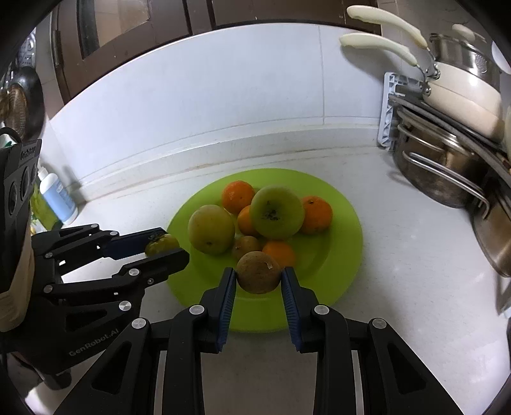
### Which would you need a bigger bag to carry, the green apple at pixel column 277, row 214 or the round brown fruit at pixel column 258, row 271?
the green apple

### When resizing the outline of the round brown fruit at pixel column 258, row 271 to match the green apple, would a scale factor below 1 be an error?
yes

